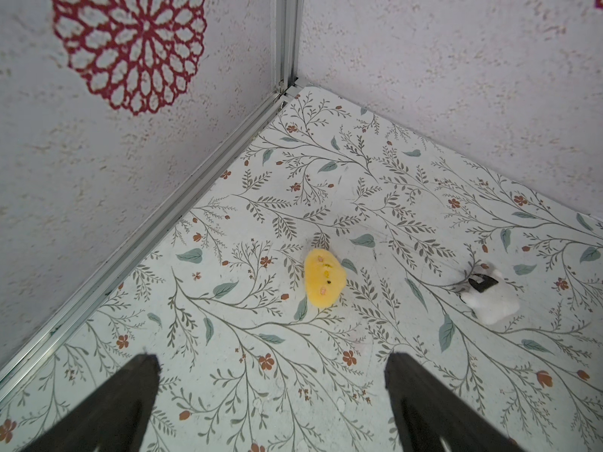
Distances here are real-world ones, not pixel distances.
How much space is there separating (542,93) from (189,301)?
1.630 ft

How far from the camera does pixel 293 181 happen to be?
0.371m

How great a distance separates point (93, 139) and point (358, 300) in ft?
1.121

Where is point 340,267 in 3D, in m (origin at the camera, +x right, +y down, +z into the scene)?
(0.043, 0.045, 0.298)

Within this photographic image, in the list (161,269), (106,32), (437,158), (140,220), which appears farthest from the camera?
(437,158)

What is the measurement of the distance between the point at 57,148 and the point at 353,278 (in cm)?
34.3

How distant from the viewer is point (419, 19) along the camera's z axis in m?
0.353

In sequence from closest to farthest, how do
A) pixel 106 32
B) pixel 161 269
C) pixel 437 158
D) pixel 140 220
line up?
pixel 106 32, pixel 161 269, pixel 140 220, pixel 437 158

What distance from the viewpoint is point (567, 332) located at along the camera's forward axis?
12.27 inches

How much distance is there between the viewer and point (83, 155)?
0.832ft

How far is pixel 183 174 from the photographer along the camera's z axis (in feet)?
1.320

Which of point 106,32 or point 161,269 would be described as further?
point 161,269

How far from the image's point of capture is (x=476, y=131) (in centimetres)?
41.3

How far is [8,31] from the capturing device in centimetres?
16.6

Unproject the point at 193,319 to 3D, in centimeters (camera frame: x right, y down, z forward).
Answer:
(-12.5, 10.0, 28.0)

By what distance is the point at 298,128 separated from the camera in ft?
1.365

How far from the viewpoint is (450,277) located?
327 mm

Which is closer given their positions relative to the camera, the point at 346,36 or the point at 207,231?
the point at 207,231

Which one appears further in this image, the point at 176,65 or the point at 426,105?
the point at 426,105

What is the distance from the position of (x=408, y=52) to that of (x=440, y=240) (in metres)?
0.260

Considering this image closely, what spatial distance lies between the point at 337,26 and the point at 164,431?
551 millimetres

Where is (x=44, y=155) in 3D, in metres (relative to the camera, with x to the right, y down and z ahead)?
(-0.249, -0.064, 0.221)

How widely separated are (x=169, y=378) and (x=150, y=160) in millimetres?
260
